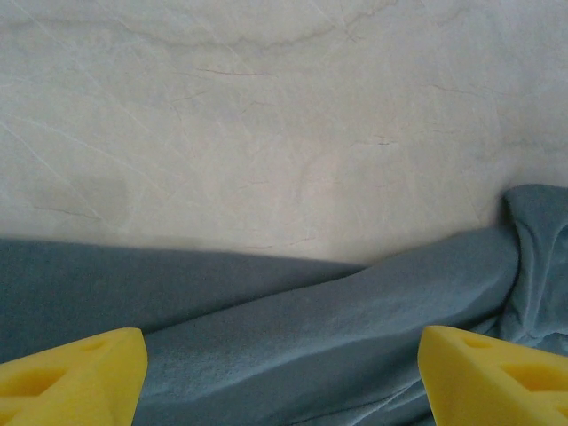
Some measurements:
| depth reading for the grey cloth at (355, 303) | 187 mm |
| the spot at pixel (479, 378) to the grey cloth at (355, 303) straight line | 121 mm |
| distance from camera to the spot at pixel (51, 111) | 138 mm |
| 3D distance between the spot at pixel (110, 82) and the spot at pixel (51, 111) | 26 mm |
| range the spot at pixel (213, 75) to the spot at pixel (50, 344) | 136 mm |
| the spot at pixel (443, 185) distance from lens | 250 mm |
